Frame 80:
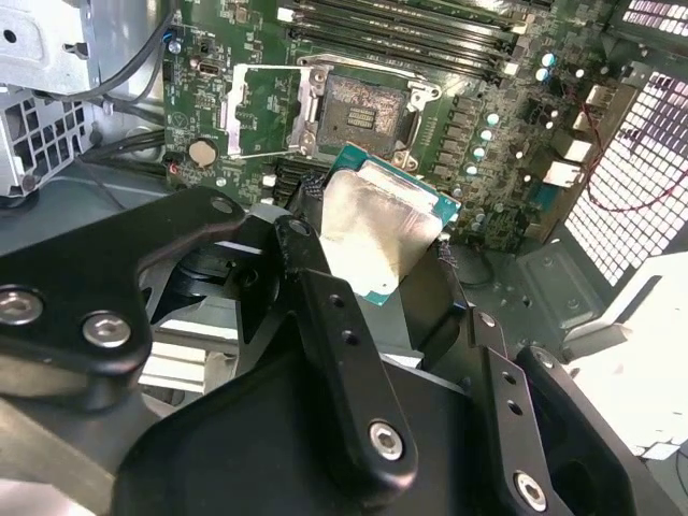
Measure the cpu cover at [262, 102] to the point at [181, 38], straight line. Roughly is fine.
7 cm
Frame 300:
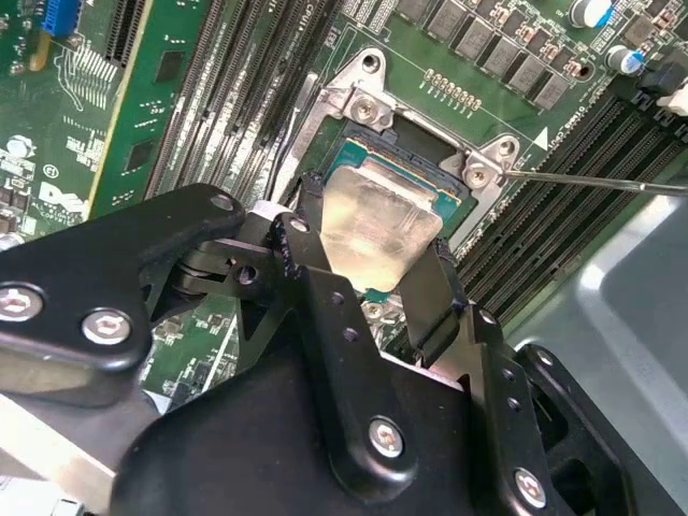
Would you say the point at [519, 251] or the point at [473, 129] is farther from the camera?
the point at [519, 251]
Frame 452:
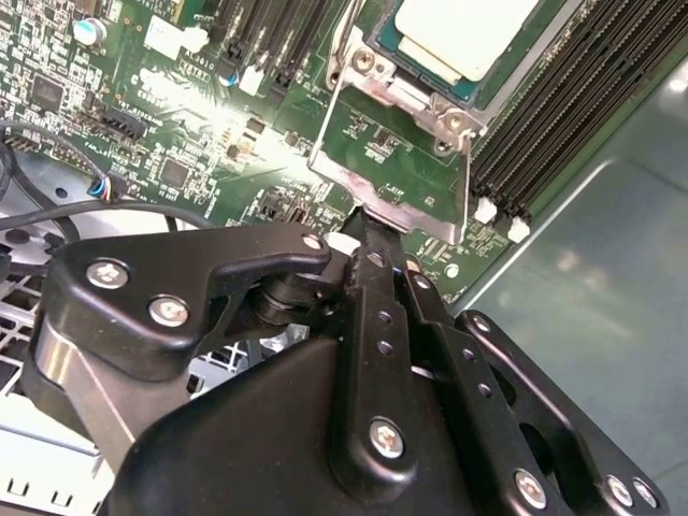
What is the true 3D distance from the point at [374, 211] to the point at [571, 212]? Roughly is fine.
10 cm
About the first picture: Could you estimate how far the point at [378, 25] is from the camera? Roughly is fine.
27 cm
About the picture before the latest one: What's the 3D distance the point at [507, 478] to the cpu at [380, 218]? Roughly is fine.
9 cm
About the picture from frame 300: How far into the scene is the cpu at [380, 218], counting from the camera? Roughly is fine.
14 cm
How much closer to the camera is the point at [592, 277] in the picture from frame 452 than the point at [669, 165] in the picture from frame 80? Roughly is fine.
6 cm
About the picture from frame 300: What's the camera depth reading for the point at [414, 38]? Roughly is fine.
13 cm
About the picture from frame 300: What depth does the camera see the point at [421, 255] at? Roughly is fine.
15 cm
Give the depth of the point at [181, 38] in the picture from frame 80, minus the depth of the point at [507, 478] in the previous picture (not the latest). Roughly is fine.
22 cm
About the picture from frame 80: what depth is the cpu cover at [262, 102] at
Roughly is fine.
31 cm
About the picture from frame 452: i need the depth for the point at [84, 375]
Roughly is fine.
7 cm
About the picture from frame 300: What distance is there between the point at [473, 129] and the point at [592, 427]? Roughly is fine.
10 cm
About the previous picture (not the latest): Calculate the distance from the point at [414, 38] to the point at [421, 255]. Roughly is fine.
7 cm
